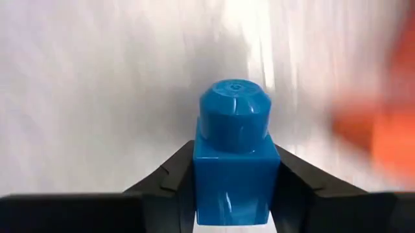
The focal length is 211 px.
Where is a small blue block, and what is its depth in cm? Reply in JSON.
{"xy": [233, 155], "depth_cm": 7.5}
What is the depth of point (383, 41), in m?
0.108
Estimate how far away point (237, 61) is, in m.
0.114
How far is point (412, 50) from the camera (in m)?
0.108
